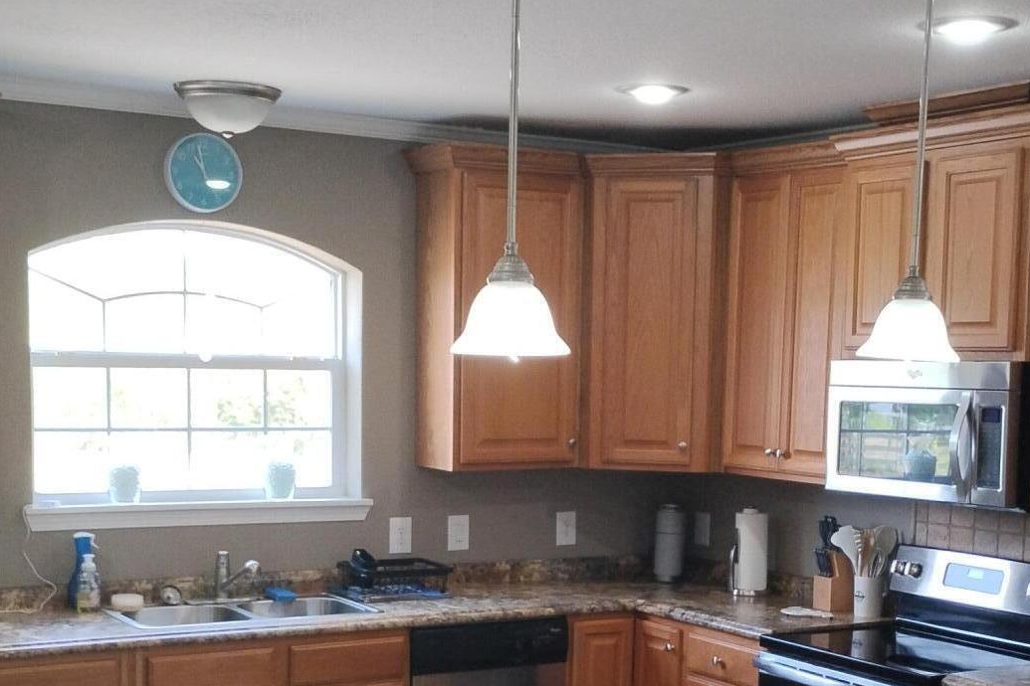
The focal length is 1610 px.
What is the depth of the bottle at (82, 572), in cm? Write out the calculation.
Opposite edges: (84, 532), (84, 612)
Real span ≈ 26.1 cm
Span in pixels = 612 - 532 = 80 px
Distance from the camera = focal length × real span / span in pixels = 1610 × 26.1 / 80 = 525.3 cm
